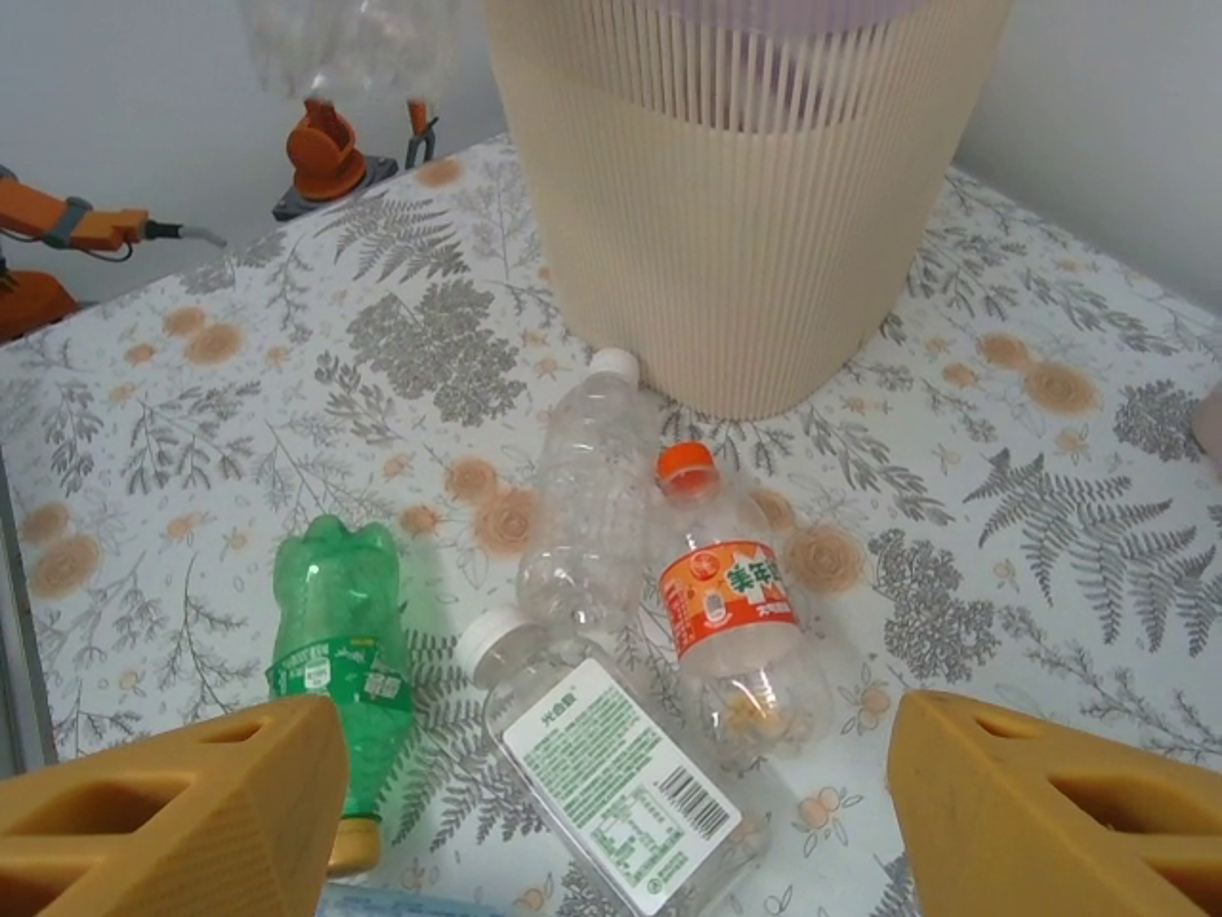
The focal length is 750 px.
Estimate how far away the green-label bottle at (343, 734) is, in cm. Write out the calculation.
Physical span ~ 16.1 cm
Edges: (323, 516), (356, 872)
Apparent span = sqrt((356 - 323)**2 + (872 - 516)**2) = 358 px
Distance = focal length * physical span / apparent span = 750 * 16.1 / 358 = 33.7 cm
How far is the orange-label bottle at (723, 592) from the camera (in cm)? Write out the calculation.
Physical span ~ 5.3 cm
Edges: (667, 608), (779, 577)
Apparent span = sqrt((779 - 667)**2 + (608 - 577)**2) = 116 px
Distance = focal length * physical span / apparent span = 750 * 5.3 / 116 = 34.3 cm
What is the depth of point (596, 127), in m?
0.338
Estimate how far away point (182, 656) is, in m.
0.399
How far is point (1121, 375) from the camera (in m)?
0.461
